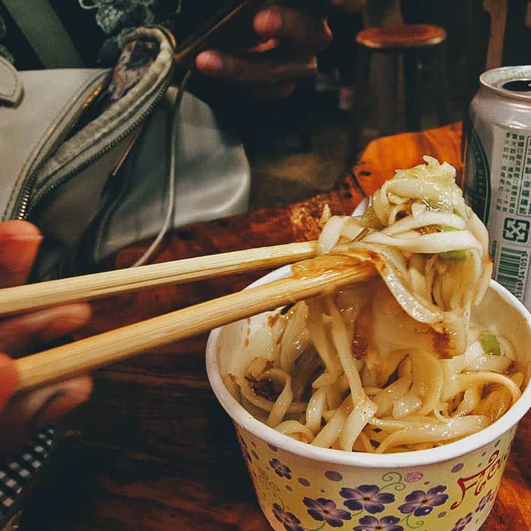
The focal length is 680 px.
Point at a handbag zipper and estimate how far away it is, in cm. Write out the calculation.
Pixel: (99, 154)
Endpoints: (14, 218), (175, 45)
Size in pixels = sqrt((175 - 14)^2 + (218 - 45)^2) = 236 px
Actual size: about 12.7 cm
Distance from the camera = focal length * actual size / size in pixels = 680 * 12.7 / 236 = 36.6 cm
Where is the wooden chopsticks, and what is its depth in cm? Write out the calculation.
Pixel: (178, 326)
Endpoints: (18, 374), (372, 266)
Size in pixels = sqrt((372 - 18)^2 + (374 - 266)^2) = 370 px
Actual size: about 11.4 cm
Distance from the camera = focal length * actual size / size in pixels = 680 * 11.4 / 370 = 21.0 cm
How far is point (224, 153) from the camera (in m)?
0.490
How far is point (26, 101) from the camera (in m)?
0.384
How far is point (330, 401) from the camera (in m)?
0.274
